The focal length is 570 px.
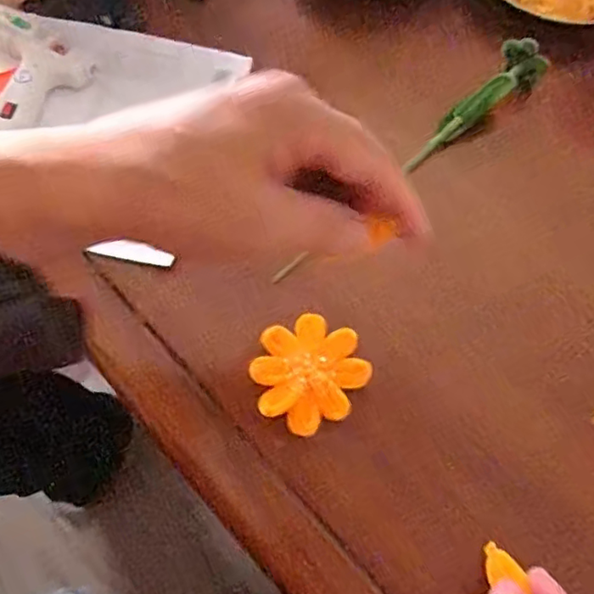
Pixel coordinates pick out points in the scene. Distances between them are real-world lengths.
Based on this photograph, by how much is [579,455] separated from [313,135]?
0.291 meters

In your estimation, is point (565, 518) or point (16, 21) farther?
point (16, 21)

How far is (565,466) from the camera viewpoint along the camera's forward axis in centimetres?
37.9

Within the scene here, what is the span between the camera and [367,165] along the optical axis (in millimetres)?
237

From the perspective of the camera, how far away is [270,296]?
426 mm

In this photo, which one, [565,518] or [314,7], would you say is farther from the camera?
[314,7]

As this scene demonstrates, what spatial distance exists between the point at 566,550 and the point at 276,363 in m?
0.217

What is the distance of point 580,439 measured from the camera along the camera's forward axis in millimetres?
383

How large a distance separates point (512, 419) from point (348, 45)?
404 mm

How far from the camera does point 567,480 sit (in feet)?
1.232

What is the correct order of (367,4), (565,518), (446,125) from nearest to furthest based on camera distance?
(565,518) < (446,125) < (367,4)

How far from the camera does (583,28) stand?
0.496m

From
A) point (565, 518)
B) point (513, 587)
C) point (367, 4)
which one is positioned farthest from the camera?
point (367, 4)

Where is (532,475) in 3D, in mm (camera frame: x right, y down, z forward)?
(156, 118, 380)

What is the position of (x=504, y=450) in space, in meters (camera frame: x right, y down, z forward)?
(0.141, 0.104, 0.389)

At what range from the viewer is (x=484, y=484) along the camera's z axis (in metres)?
0.380

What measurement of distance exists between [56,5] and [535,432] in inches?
22.38

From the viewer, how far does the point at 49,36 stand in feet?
1.628

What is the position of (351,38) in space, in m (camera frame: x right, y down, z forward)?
(0.056, -0.262, 0.582)

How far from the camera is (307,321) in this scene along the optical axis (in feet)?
1.325

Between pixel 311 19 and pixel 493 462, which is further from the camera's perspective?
pixel 311 19

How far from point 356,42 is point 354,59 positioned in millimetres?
17

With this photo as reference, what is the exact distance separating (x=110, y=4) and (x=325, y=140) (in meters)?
0.444
